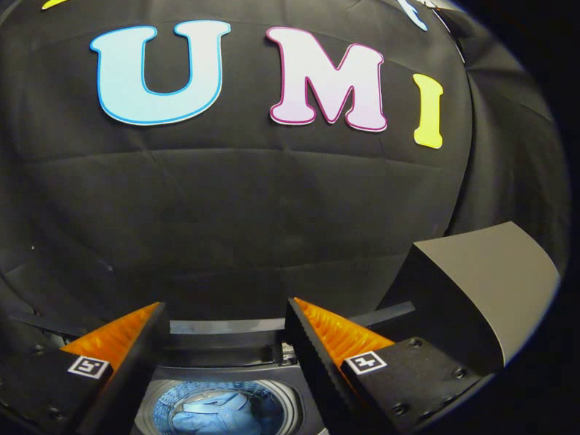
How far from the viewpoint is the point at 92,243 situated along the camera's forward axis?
0.454 m

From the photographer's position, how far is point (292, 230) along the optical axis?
2.132 feet

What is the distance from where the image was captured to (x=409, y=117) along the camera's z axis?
63.9 cm

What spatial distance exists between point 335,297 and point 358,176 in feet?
1.646

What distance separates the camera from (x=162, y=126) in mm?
422

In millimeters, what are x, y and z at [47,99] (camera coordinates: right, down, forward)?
(-513, -323, 257)

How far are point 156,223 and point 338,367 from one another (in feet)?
1.785

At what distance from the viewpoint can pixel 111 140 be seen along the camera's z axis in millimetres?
383

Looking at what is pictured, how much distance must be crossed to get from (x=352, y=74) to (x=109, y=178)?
26.94 inches

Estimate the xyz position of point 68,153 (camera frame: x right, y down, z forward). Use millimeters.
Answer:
(-478, -172, 344)

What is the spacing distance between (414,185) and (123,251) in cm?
92.4

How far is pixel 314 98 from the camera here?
524mm

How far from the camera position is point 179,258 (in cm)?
56.3

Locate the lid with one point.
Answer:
(221,340)

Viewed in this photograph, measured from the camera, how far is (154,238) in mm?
516

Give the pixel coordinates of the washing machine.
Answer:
(221, 376)

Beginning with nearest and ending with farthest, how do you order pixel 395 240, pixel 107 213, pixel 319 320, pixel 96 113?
pixel 319 320 → pixel 96 113 → pixel 107 213 → pixel 395 240

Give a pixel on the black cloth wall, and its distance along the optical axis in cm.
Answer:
(207, 205), 53.6 cm

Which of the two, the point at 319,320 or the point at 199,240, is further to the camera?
the point at 199,240

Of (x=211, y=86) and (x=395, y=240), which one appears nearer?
(x=211, y=86)

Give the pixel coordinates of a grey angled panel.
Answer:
(486, 272)
